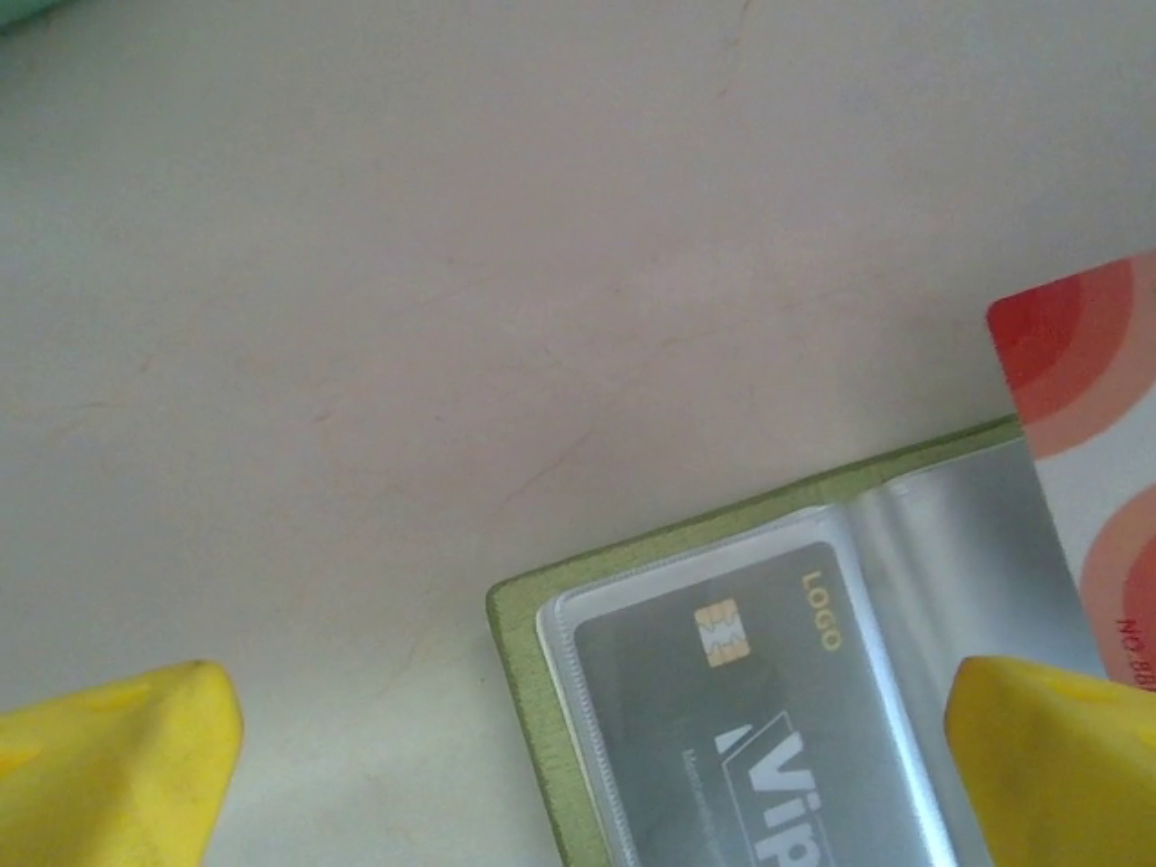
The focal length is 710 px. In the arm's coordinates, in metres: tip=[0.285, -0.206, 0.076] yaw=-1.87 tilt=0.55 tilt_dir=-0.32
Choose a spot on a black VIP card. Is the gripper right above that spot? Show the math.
Black VIP card: pixel (745, 727)
Going straight down, the gripper lands at: (588, 642)
Error right in the picture ≈ 0.028 m
Error up in the picture ≈ -0.016 m
Picture right, in the arm's axes = (cos(yaw), sin(yaw)) = (cos(-1.87), sin(-1.87)) = (-0.295, -0.956)
Picture up, in the arm's axes = (-sin(yaw), cos(yaw)) = (0.956, -0.295)
Move = error right · picture right + error up · picture up = 0.028 · (-0.295, -0.956) + (-0.016) · (0.956, -0.295) = (-0.024, -0.022) m
Target = tip + move = (0.285, -0.206) + (-0.024, -0.022) = (0.261, -0.228) m
Length of the move = √((-0.024)² + (-0.022)²) = 0.033 m
Lined up (within 0.02 m)? 0.033 ≥ 0.02, so no
